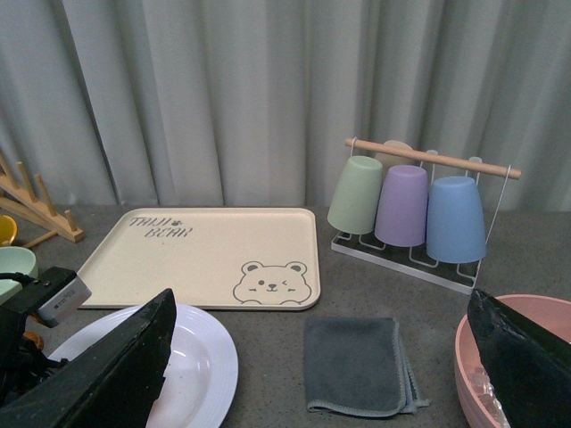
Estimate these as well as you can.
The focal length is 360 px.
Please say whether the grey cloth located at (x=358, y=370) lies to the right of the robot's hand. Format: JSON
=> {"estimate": true}
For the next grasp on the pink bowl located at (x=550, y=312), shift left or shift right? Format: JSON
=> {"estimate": "right"}
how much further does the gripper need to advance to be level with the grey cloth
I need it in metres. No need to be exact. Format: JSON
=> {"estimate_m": 0.19}
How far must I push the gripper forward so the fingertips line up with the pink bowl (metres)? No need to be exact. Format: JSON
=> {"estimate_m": 0.20}
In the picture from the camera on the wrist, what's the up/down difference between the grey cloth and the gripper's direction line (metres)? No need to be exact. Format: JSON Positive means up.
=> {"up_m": -0.28}
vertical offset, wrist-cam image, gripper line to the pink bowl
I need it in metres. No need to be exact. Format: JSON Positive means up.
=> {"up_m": -0.21}
